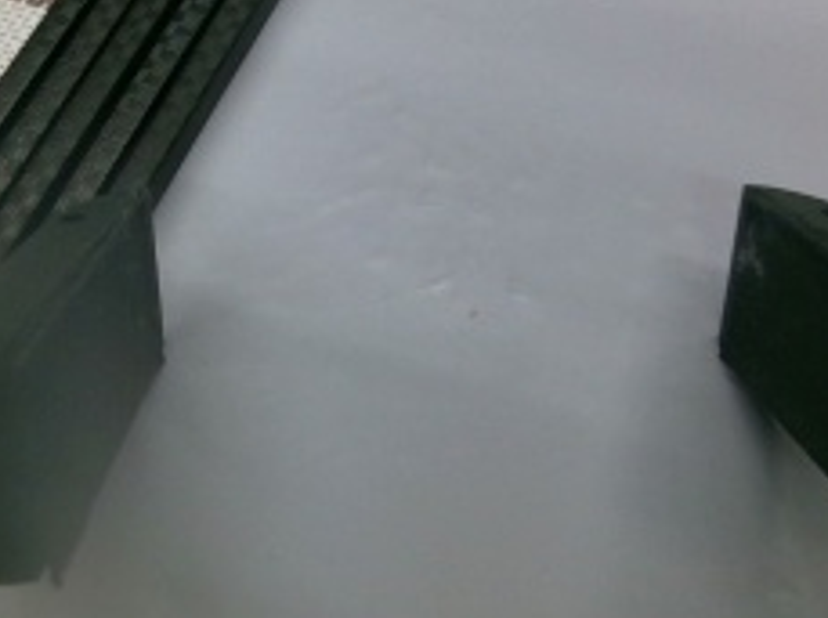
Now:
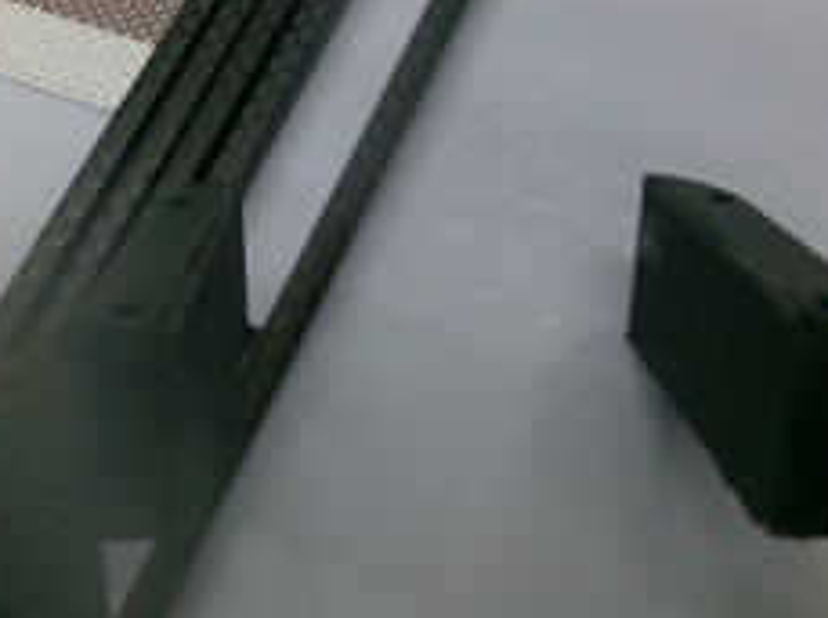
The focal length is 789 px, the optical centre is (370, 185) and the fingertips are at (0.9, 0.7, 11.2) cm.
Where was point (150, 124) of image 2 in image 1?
[37, 88]
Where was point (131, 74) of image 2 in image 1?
[22, 38]
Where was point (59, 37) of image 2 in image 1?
out of view
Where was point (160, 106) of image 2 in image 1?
[49, 70]
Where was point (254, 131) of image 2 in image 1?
[146, 95]
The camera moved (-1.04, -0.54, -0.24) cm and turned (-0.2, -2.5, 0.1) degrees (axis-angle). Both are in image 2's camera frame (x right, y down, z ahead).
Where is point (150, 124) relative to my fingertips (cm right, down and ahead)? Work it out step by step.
Match in image 1: (37, 88)
Lens distortion: small
Corrected for the turn = (37, 88) rotated by (0.2, 2.5, -0.1) degrees = (77, 87)
Parallax in x = 77 - 150 = -73 px
Pixels from centre = 77 - 370 = -293 px
Depth = (focal length * move right - pixels from centre * move ahead) / parallax = (789 * (-1.04) - (-293) * (-0.24)) / (-73) = (-820.56 - 70.32) / (-73) = -890.88 / (-73) = 12.2 cm
Right of the camera = (x - centre x) * depth / focal length = (150 - 370) * 12.2 / 789 = -3.4 cm
Down from the camera = (y - centre y) * depth / focal length = (124 - 185) * 12.2 / 789 = -0.9 cm
Offset = (right, down, depth) - fingertips = (-3.4, -0.9, 12.2) - (0.9, 0.7, 11.2) = (-4.3, -1.6, 1.0) cm
Is that point where the fingertips would close? maybe
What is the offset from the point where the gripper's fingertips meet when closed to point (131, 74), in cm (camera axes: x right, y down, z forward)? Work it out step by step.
Match in image 1: (22, 38)
Lens distortion: small
Corrected for the turn = (22, 38) rotated by (0.2, 2.5, -0.1) degrees = (62, 38)
Parallax in x = 62 - 131 = -69 px
Pixels from centre = 62 - 370 = -308 px
Depth = (focal length * move right - pixels from centre * move ahead) / parallax = (789 * (-1.04) - (-308) * (-0.24)) / (-69) = (-820.56 - 73.92) / (-69) = -894.48 / (-69) = 13.0 cm
Right of the camera = (x - centre x) * depth / focal length = (131 - 370) * 13.0 / 789 = -3.9 cm
Down from the camera = (y - centre y) * depth / focal length = (74 - 185) * 13.0 / 789 = -1.8 cm
Offset = (right, down, depth) - fingertips = (-3.9, -1.8, 13.0) - (0.9, 0.7, 11.2) = (-4.8, -2.5, 1.8) cm
Is that point where the fingertips would close? no
